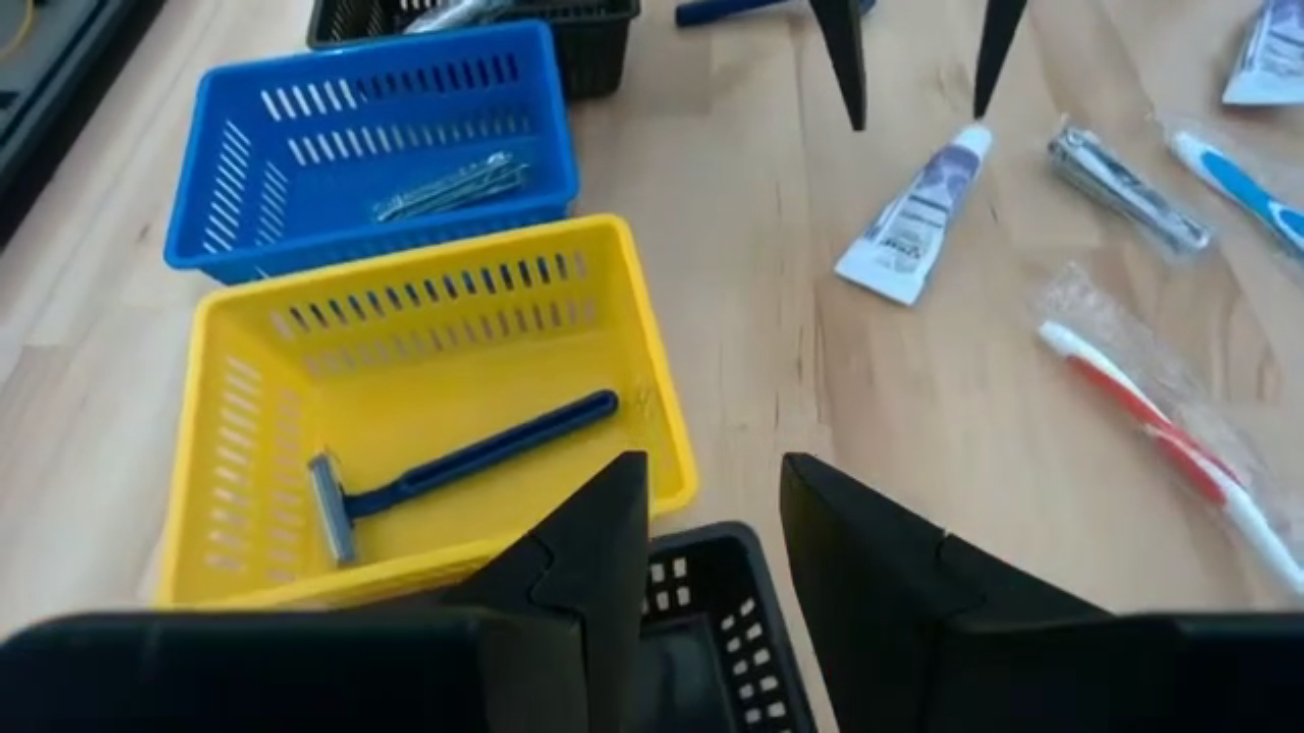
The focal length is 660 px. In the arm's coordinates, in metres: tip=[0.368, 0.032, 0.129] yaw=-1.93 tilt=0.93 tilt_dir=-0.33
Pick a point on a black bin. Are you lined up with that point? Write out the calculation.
Black bin: pixel (703, 599)
Spot straight below the gripper: (707, 646)
Error right in the image ≈ -0.001 m
Error up in the image ≈ 0.012 m
Image right, in the arm's axes = (cos(yaw), sin(yaw)) = (cos(-1.93), sin(-1.93)) = (-0.352, -0.936)
Image up, in the arm's axes = (-sin(yaw), cos(yaw)) = (0.936, -0.352)
Move = error right × image right + error up × image up = -0.001 × (-0.352, -0.936) + 0.012 × (0.936, -0.352) = (0.012, -0.003) m
Goal = tip + move = (0.368, 0.032) + (0.012, -0.003) = (0.380, 0.029) m
Length of the move = √(0.012² + (-0.003)²) = 0.012 m
Lined up (within 0.02 m)? 0.012 < 0.02, so yes
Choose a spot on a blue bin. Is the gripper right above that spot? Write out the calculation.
Blue bin: pixel (357, 123)
Spot straight below the gripper: (707, 646)
Error right in the image ≈ -0.160 m
Error up in the image ≈ 0.232 m
Image right, in the arm's axes = (cos(yaw), sin(yaw)) = (cos(-1.93), sin(-1.93)) = (-0.352, -0.936)
Image up, in the arm's axes = (-sin(yaw), cos(yaw)) = (0.936, -0.352)
Move = error right × image right + error up × image up = -0.160 × (-0.352, -0.936) + 0.232 × (0.936, -0.352) = (0.273, 0.068) m
Goal = tip + move = (0.368, 0.032) + (0.273, 0.068) = (0.641, 0.100) m
Length of the move = √(0.273² + 0.068²) = 0.281 m
Lined up (within 0.02 m)? 0.281 ≥ 0.02, so no
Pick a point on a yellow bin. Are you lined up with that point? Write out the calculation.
Yellow bin: pixel (247, 410)
Spot straight below the gripper: (707, 646)
Error right in the image ≈ -0.158 m
Error up in the image ≈ 0.071 m
Image right, in the arm's axes = (cos(yaw), sin(yaw)) = (cos(-1.93), sin(-1.93)) = (-0.352, -0.936)
Image up, in the arm's axes = (-sin(yaw), cos(yaw)) = (0.936, -0.352)
Move = error right × image right + error up × image up = -0.158 × (-0.352, -0.936) + 0.071 × (0.936, -0.352) = (0.122, 0.123) m
Goal = tip + move = (0.368, 0.032) + (0.122, 0.123) = (0.490, 0.155) m
Length of the move = √(0.122² + 0.123²) = 0.173 m
Lined up (within 0.02 m)? 0.173 ≥ 0.02, so no
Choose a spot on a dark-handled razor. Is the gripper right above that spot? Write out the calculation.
Dark-handled razor: pixel (459, 459)
Spot straight below the gripper: (707, 646)
Error right in the image ≈ -0.089 m
Error up in the image ≈ 0.065 m
Image right, in the arm's axes = (cos(yaw), sin(yaw)) = (cos(-1.93), sin(-1.93)) = (-0.352, -0.936)
Image up, in the arm's axes = (-sin(yaw), cos(yaw)) = (0.936, -0.352)
Move = error right × image right + error up × image up = -0.089 × (-0.352, -0.936) + 0.065 × (0.936, -0.352) = (0.092, 0.060) m
Goal = tip + move = (0.368, 0.032) + (0.092, 0.060) = (0.460, 0.092) m
Length of the move = √(0.092² + 0.060²) = 0.110 m
Lined up (within 0.02 m)? 0.110 ≥ 0.02, so no
